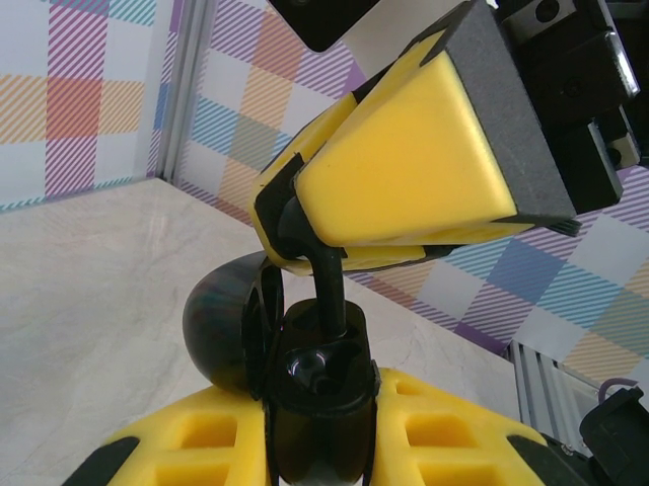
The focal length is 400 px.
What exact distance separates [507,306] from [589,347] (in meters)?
0.143

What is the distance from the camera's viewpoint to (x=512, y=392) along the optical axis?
55.6cm

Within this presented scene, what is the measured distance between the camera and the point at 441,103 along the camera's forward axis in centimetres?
7.2

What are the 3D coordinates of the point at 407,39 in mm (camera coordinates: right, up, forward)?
(33, 76, 146)

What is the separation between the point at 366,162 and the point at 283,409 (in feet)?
0.151

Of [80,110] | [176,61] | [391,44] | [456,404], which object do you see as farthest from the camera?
[176,61]

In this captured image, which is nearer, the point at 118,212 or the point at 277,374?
the point at 277,374

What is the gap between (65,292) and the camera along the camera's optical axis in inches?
17.06

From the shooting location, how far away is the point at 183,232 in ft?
2.053

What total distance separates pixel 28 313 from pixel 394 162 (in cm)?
44.9

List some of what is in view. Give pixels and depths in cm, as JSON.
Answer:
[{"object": "glossy black case", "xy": [218, 324], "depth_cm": 6.8}]

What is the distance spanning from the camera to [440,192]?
0.242 ft

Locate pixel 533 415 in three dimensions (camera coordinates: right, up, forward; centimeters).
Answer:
(28.7, -22.9, 52.6)

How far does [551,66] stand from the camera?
109mm

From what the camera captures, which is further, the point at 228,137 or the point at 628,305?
the point at 228,137

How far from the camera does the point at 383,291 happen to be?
74.6cm

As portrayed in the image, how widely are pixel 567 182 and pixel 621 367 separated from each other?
0.709 m

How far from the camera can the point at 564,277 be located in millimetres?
629
